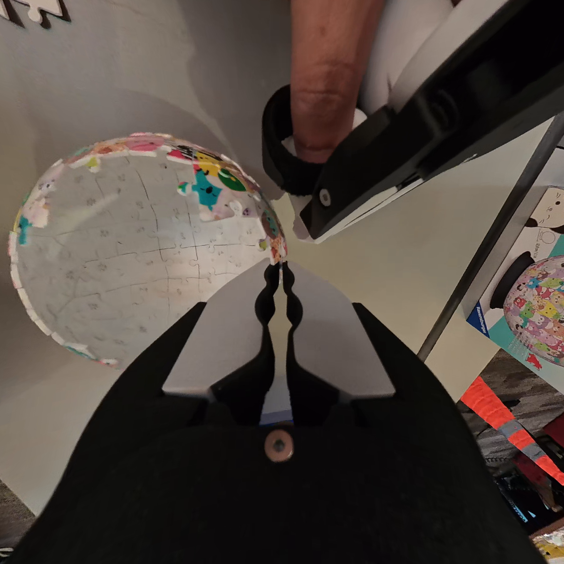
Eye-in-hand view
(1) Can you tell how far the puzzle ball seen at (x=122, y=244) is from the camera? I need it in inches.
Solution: 5 in.
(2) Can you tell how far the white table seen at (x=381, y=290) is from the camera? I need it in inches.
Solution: 11 in.
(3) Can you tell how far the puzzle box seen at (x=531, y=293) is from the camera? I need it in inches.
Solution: 11 in.
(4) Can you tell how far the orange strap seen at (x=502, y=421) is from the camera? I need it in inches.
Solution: 53 in.
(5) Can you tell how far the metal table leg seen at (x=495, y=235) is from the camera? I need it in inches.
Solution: 11 in.
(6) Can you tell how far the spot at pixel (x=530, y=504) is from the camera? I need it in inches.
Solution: 126 in.
